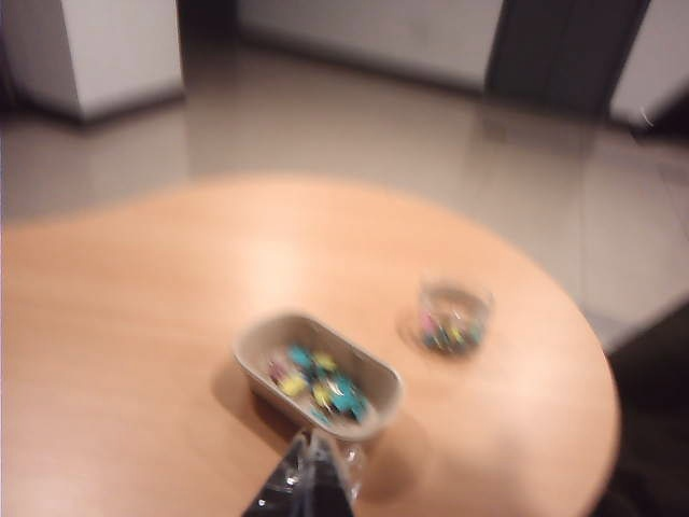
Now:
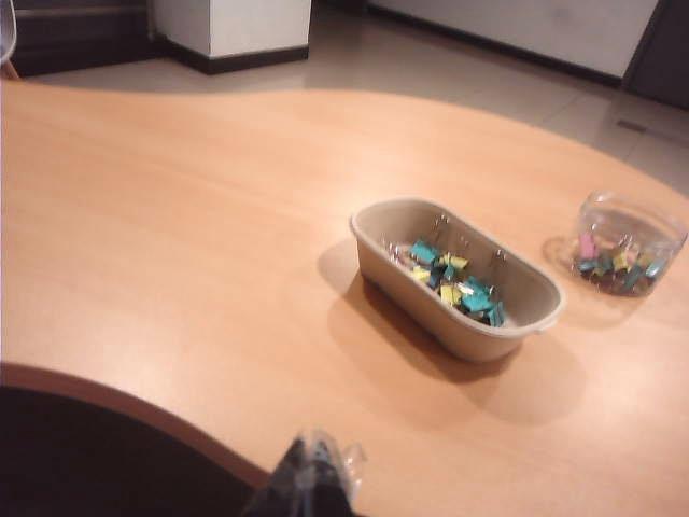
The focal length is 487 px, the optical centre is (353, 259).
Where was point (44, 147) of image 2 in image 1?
out of view
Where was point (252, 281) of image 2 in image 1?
[155, 420]
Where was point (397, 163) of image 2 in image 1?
[275, 260]
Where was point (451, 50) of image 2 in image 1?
[327, 78]
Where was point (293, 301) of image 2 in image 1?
[193, 431]
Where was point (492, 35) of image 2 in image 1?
[363, 61]
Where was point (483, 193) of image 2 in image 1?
[350, 279]
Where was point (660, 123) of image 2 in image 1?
[518, 131]
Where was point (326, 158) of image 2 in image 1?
[211, 268]
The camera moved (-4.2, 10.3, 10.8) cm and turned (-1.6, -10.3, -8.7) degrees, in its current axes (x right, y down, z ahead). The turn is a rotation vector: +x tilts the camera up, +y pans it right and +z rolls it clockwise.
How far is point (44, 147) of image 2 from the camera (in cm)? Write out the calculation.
Same point in image 1: out of view, so can't triangulate
Estimated depth ~ 54.8 cm
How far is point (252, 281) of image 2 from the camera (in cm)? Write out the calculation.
Same point in image 1: (155, 420)
Lens distortion: small
Without the rotation = (155, 420) rotated by (1.6, 10.3, 8.7) degrees = (233, 373)
Shift in y = 373 - 281 = 92 px
Pixels from centre = 373 - 259 = 114 px
Depth = (focal length * move down - pixels from centre * move ahead) / shift = (487 * 10.3 - 114 * 10.8) / 92 = (5016.1 - 1231.2) / 92 = 3784.9 / 92 = 41.1 cm
